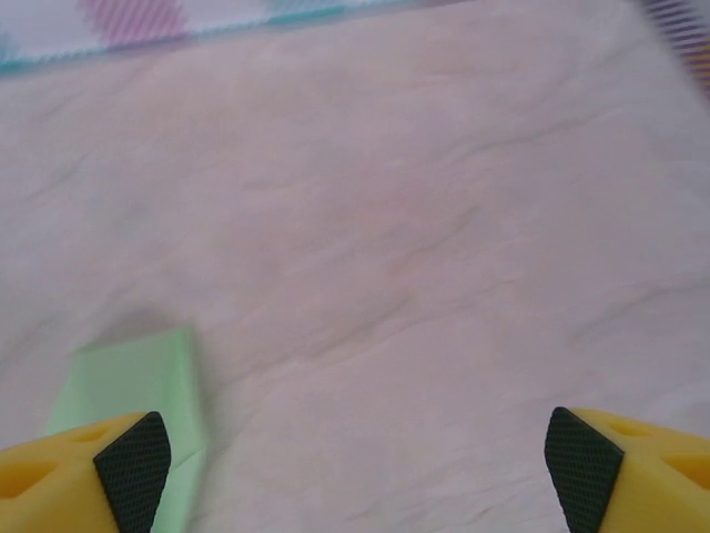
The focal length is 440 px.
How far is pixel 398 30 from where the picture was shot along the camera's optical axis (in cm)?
44.0

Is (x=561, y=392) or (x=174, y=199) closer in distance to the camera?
(x=561, y=392)

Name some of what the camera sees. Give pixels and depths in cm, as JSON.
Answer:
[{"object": "paper plane", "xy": [128, 383], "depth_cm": 30.5}]

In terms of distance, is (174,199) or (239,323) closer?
(239,323)

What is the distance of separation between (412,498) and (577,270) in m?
0.205

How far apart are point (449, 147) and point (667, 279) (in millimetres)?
198

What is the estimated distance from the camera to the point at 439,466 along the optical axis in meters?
0.279

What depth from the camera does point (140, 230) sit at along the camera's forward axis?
354mm

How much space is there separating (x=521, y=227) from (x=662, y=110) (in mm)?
188

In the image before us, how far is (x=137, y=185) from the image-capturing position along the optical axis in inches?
14.61

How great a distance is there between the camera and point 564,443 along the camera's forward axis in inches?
3.39

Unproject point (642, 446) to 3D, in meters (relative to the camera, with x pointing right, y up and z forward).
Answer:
(0.048, -0.029, 0.070)

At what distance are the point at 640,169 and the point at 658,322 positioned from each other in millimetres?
136

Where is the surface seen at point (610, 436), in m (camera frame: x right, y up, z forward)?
(0.045, -0.029, 0.074)

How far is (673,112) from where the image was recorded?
1.275ft

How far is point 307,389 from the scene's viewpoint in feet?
0.987

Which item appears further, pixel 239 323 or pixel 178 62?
pixel 178 62

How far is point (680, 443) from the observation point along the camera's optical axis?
0.234ft
